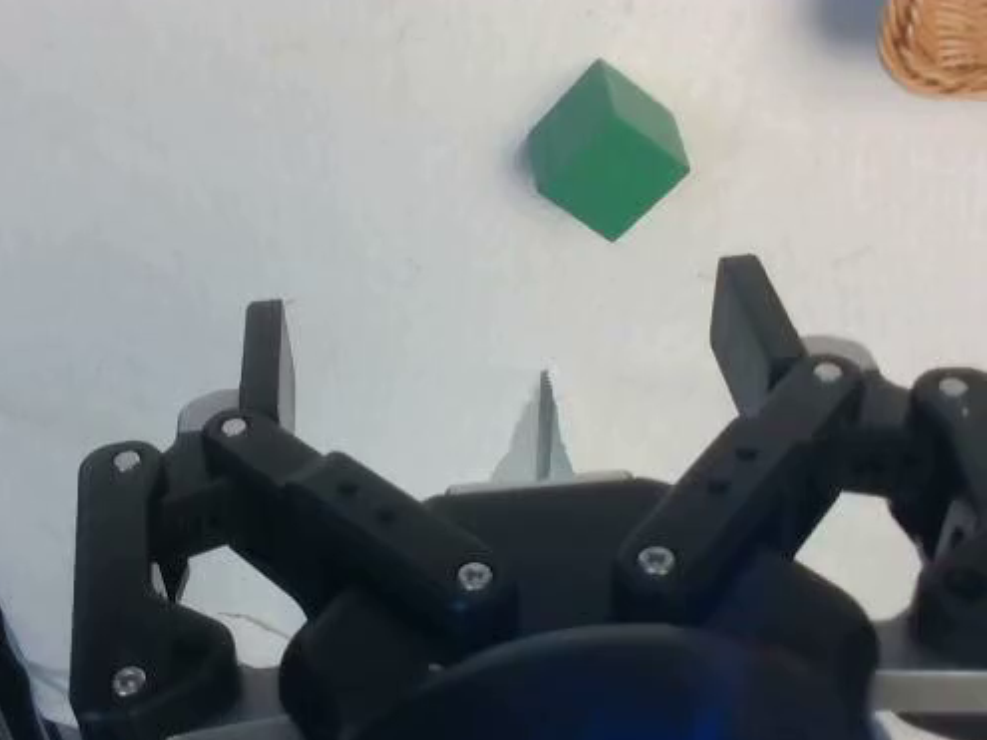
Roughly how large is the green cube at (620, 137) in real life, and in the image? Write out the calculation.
Real size ~ 6.3 cm
Endpoints: (560, 204), (654, 102)
Size in the image = sqrt((654 - 560)**2 + (204 - 102)**2) = 139 px
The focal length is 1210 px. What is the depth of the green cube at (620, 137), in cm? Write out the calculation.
Distance from the camera = focal length * real size / size in the image = 1210 * 6.3 / 139 = 54.8 cm
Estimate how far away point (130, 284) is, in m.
0.662
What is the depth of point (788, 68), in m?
0.563
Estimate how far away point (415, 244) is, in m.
0.637
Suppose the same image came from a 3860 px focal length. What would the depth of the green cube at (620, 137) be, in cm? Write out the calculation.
Distance from the camera = focal length * real size / size in the image = 3860 * 6.3 / 139 = 174.9 cm
